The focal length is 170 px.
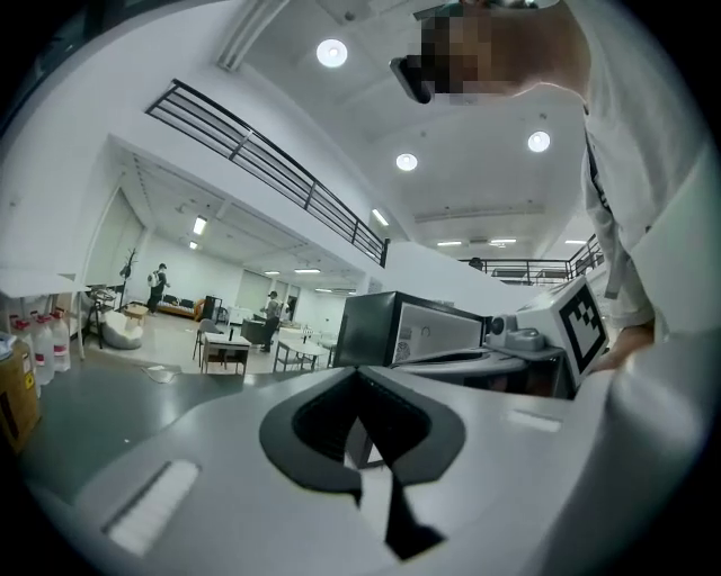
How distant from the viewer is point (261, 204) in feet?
7.24

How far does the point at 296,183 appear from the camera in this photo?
111.30 inches

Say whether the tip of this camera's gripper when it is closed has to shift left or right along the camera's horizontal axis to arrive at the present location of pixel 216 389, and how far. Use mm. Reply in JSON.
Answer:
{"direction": "left", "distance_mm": 1656}

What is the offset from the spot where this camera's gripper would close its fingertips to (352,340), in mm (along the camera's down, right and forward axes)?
(137, -26, 430)

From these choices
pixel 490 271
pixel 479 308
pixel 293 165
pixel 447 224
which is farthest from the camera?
pixel 447 224

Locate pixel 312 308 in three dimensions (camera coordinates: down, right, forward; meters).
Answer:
(0.857, -1.469, 5.405)

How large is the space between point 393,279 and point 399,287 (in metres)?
0.33

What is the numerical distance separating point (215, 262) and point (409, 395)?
6785mm

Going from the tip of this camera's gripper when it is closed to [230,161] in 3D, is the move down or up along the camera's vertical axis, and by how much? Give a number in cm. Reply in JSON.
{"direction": "up", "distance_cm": 175.0}

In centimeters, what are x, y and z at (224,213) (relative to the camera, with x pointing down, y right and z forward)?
(-129.8, -246.8, 255.1)

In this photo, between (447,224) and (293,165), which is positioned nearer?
(293,165)

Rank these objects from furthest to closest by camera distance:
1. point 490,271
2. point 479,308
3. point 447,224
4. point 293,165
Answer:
1. point 447,224
2. point 490,271
3. point 479,308
4. point 293,165

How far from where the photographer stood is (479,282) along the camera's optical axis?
3.45m

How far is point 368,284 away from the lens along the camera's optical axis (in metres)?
4.53

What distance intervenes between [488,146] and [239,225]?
589.1 cm

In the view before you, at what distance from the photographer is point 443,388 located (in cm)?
6.6

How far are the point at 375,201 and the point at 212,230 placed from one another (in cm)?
459.4

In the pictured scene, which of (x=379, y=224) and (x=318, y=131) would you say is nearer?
(x=318, y=131)

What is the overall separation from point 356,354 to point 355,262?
3.70 m

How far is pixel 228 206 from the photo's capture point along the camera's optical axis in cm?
234.6

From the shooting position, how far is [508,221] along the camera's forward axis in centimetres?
434.7

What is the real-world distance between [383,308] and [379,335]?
68 millimetres

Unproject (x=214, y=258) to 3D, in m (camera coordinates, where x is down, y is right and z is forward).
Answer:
(-0.834, -4.844, 4.727)

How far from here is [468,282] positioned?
3598 mm

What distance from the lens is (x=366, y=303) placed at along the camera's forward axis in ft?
1.68

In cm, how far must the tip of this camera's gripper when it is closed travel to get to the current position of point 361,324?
40.9

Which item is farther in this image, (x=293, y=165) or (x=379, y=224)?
(x=379, y=224)
